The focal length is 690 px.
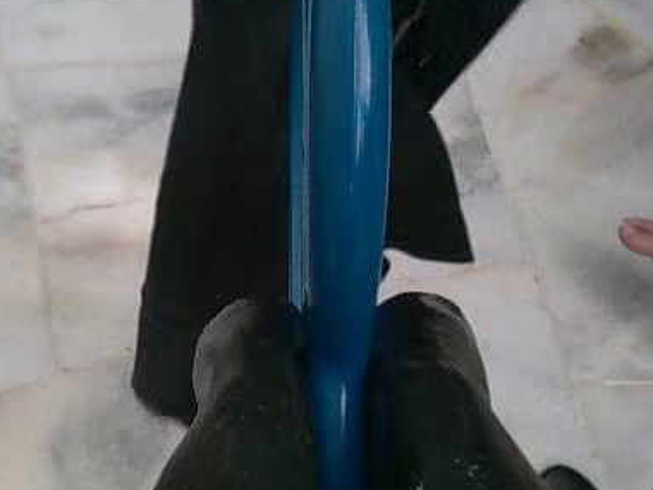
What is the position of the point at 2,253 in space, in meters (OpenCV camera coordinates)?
(-0.384, 0.010, 0.787)

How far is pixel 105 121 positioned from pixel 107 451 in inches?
16.09

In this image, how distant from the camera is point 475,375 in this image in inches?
3.01

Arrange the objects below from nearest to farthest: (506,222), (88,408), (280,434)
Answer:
(280,434)
(88,408)
(506,222)

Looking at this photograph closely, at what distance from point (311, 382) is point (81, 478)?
0.711m

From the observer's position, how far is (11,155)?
834 mm

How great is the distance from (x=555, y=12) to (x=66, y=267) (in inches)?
28.75

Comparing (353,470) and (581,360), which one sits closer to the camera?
(353,470)

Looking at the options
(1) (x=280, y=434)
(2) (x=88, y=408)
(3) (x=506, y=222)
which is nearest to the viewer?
(1) (x=280, y=434)

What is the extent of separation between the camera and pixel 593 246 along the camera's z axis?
0.853 meters

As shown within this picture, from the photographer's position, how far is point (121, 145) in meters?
0.853

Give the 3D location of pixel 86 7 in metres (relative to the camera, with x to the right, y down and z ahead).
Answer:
(-0.318, -0.312, 0.915)

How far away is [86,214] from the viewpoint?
81.6 centimetres

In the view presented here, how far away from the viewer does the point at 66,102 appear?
34.11 inches

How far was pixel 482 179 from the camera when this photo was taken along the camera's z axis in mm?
885

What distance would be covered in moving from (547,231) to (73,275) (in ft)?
1.863

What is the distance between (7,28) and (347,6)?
952 mm

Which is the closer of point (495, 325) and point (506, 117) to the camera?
point (495, 325)

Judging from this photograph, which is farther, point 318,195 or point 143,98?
point 143,98

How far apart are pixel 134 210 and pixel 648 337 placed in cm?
61.7

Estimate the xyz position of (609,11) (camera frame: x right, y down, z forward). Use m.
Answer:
(0.381, -0.315, 0.999)

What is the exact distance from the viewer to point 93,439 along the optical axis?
0.714 meters

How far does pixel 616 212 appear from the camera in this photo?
0.874 m
